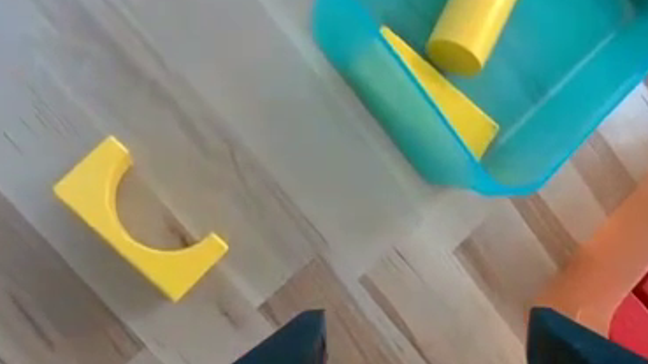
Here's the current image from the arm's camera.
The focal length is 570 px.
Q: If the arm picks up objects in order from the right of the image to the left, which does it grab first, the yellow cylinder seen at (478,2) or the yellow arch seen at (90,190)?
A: the yellow cylinder
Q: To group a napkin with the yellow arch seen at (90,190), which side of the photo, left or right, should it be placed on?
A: left
